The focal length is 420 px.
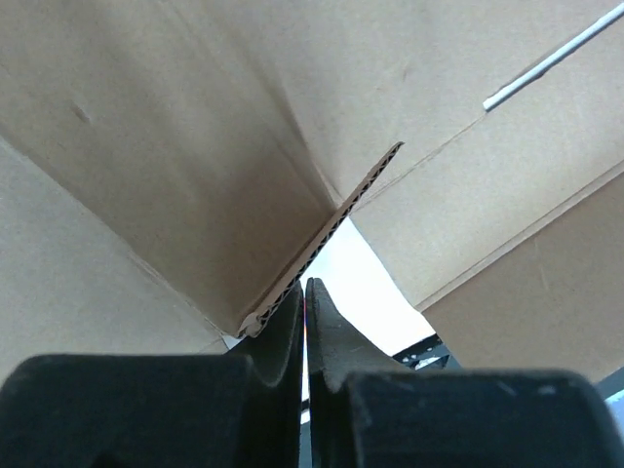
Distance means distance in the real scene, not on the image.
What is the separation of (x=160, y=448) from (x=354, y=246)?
133mm

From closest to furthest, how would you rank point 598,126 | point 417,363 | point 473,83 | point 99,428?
1. point 99,428
2. point 473,83
3. point 598,126
4. point 417,363

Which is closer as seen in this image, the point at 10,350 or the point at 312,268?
the point at 10,350

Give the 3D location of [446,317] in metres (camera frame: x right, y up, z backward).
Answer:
(0.058, -0.036, -0.183)

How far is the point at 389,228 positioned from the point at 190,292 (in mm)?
77

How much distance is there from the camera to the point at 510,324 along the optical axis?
6.84 inches

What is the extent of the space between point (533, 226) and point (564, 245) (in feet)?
0.045

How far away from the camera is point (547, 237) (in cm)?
18.0

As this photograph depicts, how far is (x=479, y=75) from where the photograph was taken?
0.464ft

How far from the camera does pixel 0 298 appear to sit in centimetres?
11.3

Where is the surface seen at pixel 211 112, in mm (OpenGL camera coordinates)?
(-27, 33, -113)

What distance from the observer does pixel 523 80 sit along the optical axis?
0.147 m

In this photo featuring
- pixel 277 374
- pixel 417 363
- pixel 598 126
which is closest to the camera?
pixel 277 374

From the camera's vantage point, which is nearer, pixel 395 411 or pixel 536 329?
pixel 395 411

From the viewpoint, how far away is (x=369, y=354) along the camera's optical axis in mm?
81

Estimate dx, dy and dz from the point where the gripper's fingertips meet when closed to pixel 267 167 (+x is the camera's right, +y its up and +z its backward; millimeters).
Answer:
(-12, 39, 22)

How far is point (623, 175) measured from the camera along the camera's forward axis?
179 mm

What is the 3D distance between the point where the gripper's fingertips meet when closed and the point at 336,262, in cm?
1.8

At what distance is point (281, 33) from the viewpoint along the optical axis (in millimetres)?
118

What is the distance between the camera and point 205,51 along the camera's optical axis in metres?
0.112

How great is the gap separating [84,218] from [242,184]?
0.043 m

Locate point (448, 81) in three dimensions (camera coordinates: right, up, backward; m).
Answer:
(0.045, 0.050, -0.139)

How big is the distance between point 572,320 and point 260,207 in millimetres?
132

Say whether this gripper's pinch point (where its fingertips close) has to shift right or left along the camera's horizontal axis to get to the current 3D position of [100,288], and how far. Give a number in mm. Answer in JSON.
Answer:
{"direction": "left", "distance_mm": 59}

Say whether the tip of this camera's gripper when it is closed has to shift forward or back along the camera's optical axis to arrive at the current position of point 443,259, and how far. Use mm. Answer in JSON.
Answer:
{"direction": "forward", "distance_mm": 27}

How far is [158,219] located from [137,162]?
1.7 centimetres

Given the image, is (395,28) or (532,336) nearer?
(395,28)
